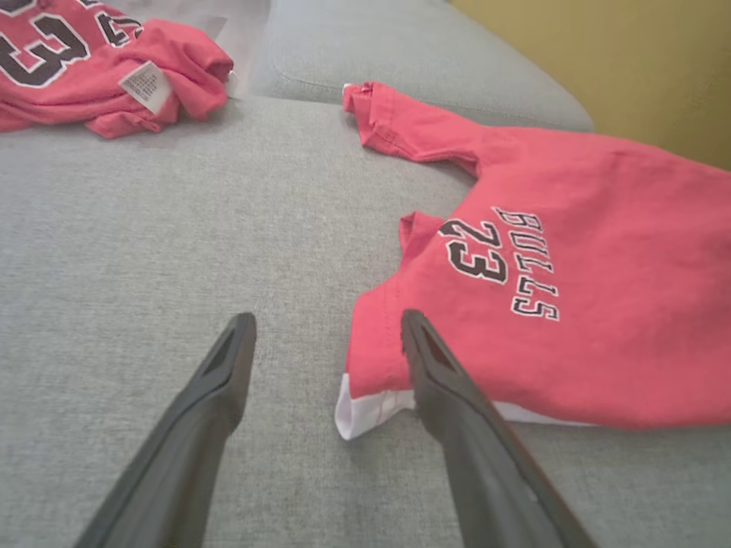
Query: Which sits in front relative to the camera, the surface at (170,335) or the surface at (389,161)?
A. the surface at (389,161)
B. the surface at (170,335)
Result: B
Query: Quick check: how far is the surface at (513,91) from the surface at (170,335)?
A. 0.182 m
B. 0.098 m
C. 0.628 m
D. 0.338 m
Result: C
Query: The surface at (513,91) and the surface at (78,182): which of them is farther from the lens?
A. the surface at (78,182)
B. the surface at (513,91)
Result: B
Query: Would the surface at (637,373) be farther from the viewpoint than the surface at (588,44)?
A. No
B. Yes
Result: A
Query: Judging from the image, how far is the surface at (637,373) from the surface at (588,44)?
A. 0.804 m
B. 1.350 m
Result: A
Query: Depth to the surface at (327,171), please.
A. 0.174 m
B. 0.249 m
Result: B
